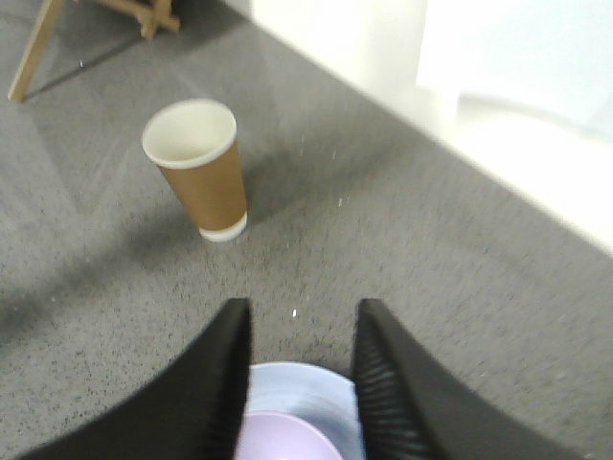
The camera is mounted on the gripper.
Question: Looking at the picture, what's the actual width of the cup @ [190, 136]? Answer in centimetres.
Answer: 7.2 centimetres

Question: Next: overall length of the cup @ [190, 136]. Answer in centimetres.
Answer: 13.7 centimetres

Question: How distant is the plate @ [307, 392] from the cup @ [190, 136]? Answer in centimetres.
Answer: 27.2 centimetres

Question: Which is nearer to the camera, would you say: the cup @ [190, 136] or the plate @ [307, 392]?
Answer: the plate

